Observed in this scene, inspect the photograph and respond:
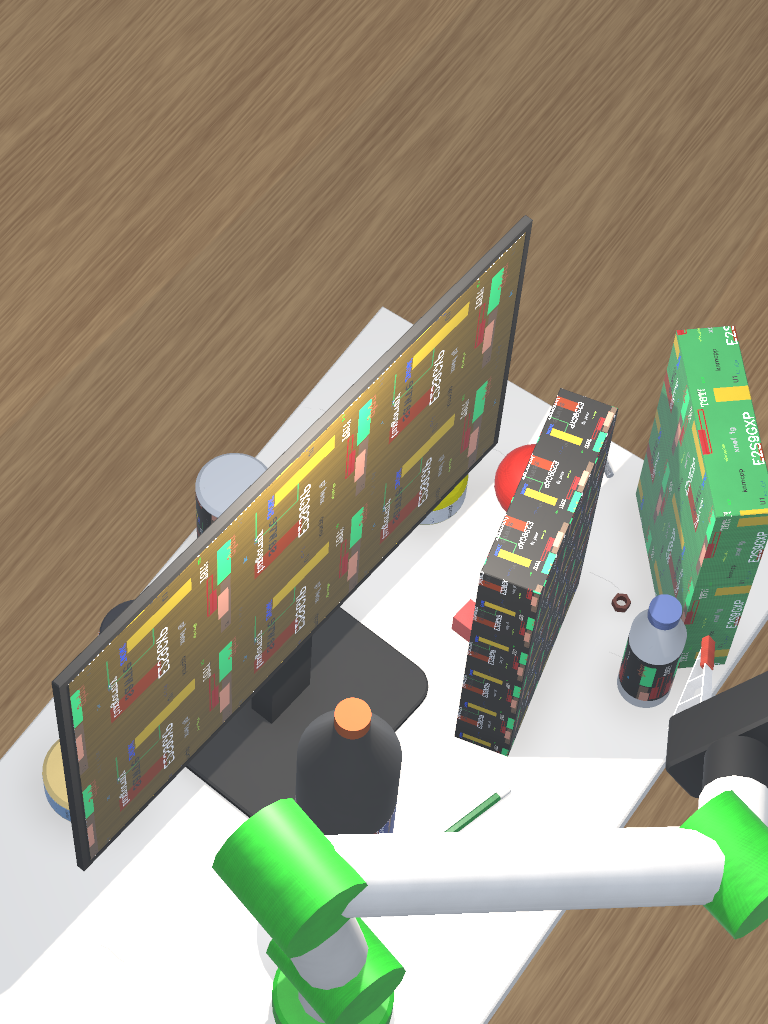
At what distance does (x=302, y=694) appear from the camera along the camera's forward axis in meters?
2.492

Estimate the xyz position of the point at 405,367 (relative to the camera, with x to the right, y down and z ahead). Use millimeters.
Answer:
(17, -117, 2148)

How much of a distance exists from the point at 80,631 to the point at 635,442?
765 millimetres

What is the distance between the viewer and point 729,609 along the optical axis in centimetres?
243.9

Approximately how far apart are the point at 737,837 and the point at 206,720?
0.469 metres

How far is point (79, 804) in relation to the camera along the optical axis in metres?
2.143

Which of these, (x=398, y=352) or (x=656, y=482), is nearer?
(x=398, y=352)

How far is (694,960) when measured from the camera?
311.0 cm

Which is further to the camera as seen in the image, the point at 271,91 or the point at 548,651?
the point at 271,91

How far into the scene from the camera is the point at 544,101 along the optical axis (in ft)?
12.291

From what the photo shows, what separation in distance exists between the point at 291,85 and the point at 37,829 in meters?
1.602

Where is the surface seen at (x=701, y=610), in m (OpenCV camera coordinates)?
(0.291, 0.090, 2.434)

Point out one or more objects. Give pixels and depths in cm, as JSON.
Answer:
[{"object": "box", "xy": [533, 570], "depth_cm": 221.4}, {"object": "bottle", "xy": [652, 653], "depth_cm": 242.0}]

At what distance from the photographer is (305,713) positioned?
2482 millimetres

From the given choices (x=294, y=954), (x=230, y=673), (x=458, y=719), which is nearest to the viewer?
(x=294, y=954)

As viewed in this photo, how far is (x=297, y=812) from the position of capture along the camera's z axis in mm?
2007

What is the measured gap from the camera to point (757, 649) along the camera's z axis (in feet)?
10.897

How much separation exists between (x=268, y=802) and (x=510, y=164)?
1486mm
